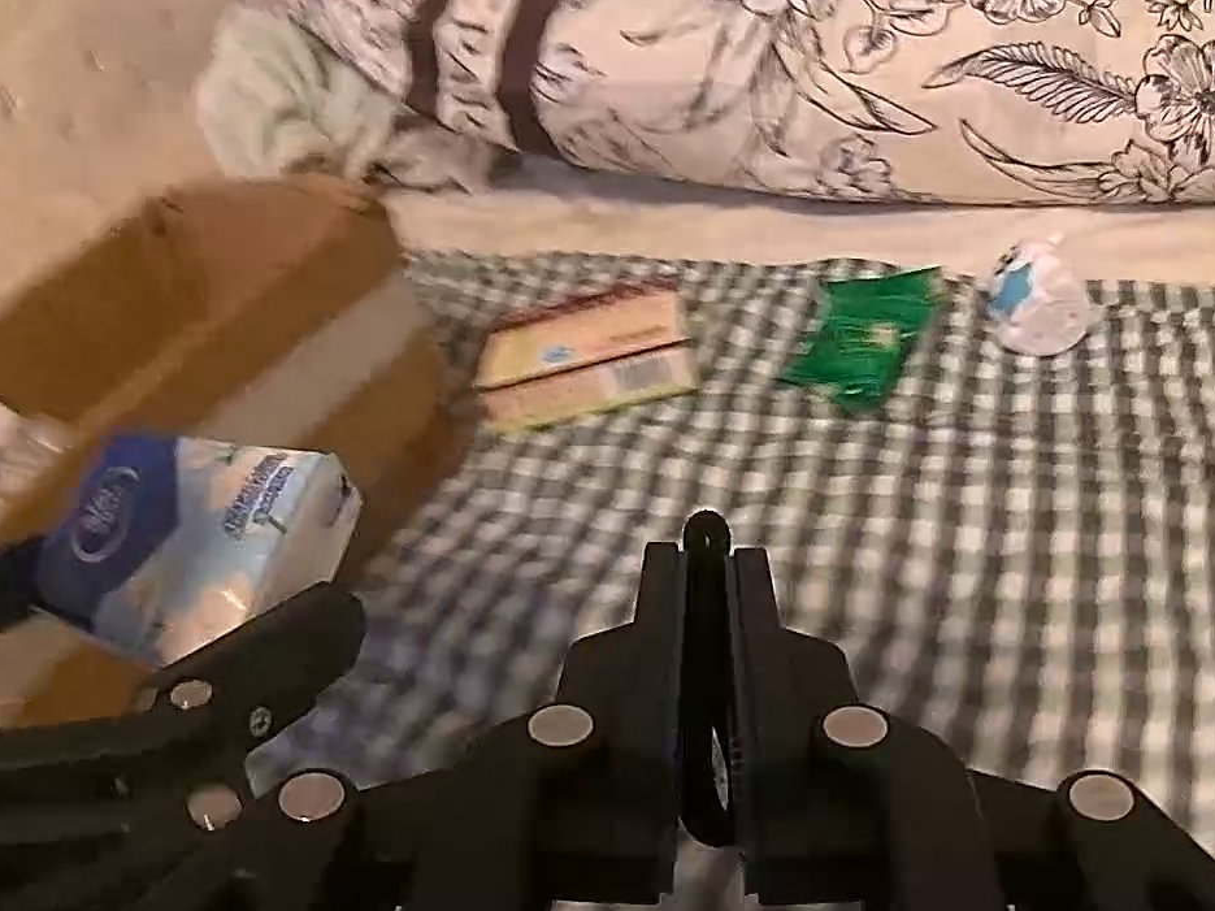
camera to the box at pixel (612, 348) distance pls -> 38.1 centimeters
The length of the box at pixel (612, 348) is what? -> 10.8 centimeters
